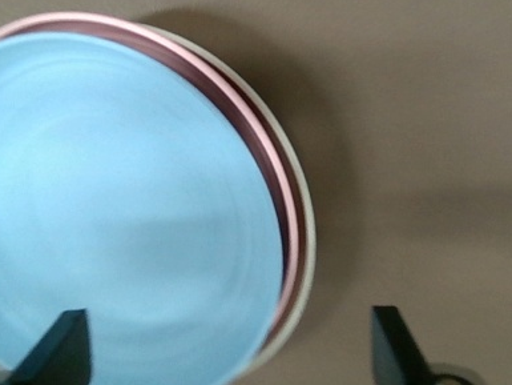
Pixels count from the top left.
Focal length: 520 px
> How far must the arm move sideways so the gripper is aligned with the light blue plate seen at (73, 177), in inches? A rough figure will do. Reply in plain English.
About 3 inches to the left, I think.
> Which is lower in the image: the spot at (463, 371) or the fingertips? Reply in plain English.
In the image, the spot at (463, 371) appears lower than the fingertips.
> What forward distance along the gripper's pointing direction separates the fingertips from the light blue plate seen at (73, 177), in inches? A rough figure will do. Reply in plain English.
4 inches or so.
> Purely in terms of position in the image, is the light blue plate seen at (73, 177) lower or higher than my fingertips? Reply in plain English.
In the image, the light blue plate seen at (73, 177) appears higher than the fingertips.
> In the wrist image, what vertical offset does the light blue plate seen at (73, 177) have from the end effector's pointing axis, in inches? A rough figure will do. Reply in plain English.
Estimate: 1 inch up.
